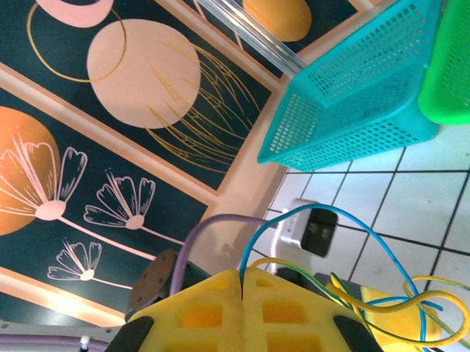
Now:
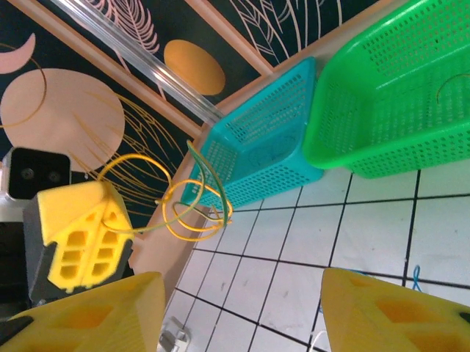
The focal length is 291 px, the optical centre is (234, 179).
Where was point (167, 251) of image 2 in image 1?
[240, 209]
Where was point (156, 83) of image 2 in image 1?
[233, 29]
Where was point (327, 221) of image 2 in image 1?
[440, 190]
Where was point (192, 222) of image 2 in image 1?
[267, 182]
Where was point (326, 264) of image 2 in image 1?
[438, 243]
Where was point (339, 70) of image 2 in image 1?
out of view
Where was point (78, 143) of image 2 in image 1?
[156, 97]
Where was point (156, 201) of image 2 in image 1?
[230, 158]
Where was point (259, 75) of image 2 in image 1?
[355, 11]
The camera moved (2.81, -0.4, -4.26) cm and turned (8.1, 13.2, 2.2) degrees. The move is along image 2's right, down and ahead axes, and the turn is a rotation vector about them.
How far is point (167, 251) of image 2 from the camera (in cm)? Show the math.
In image 1: (240, 209)
Lens distortion: small
Corrected for the turn = (240, 209) rotated by (-8.1, -13.2, -2.2) degrees = (173, 254)
Disparity in x = 173 - 167 = 6 px, too small to triangulate
Estimated depth ≈ 76.4 cm
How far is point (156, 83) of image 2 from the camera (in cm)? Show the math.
In image 1: (233, 29)
Lens distortion: small
Corrected for the turn = (233, 29) rotated by (-8.1, -13.2, -2.2) degrees = (162, 76)
Disparity in y = 76 - 83 = -7 px, too small to triangulate
Estimated depth ≈ 80.6 cm
